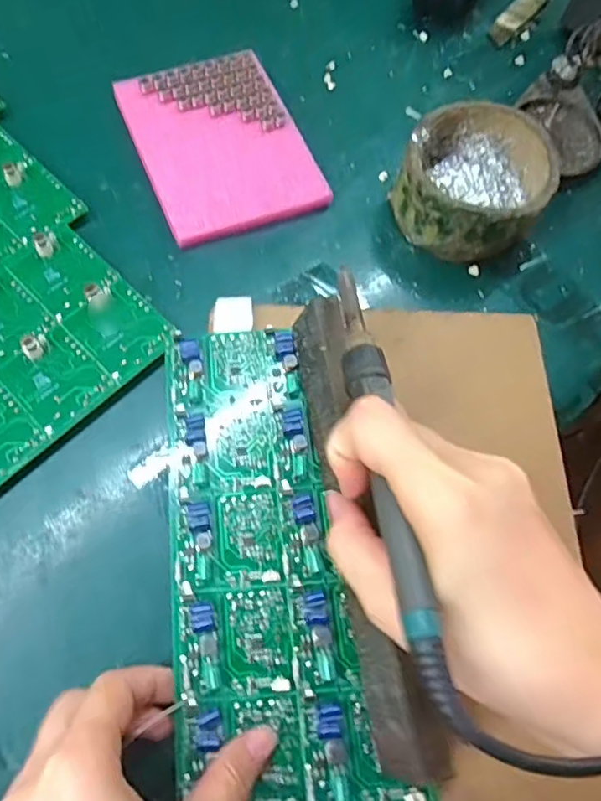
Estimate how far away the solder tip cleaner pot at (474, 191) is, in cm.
35.5
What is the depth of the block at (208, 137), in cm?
37.8
